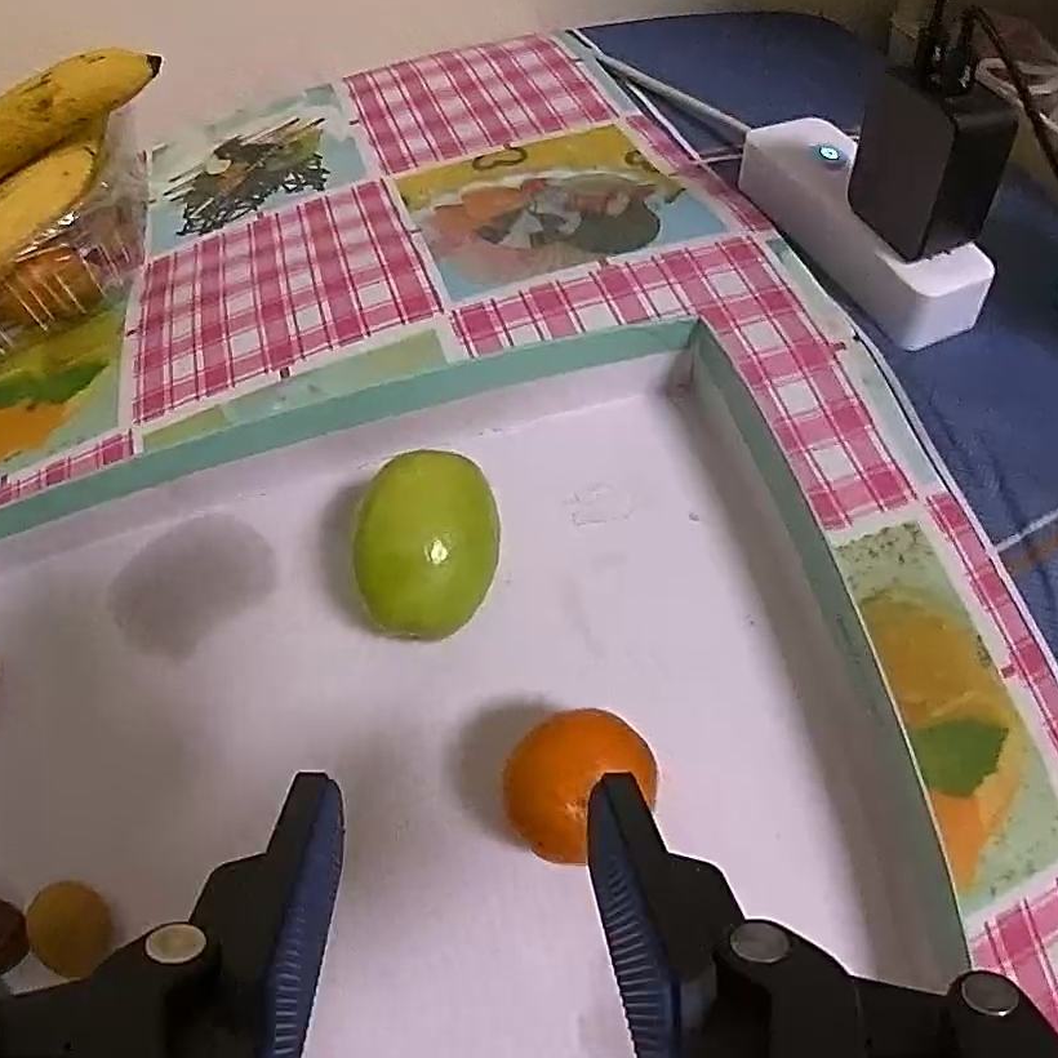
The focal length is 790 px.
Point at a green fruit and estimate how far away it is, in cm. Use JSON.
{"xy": [425, 546], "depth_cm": 19.3}
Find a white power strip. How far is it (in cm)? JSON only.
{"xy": [863, 249], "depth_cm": 24.2}
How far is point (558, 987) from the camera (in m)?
0.173
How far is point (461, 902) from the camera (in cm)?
18.6
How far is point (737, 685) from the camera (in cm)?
20.0
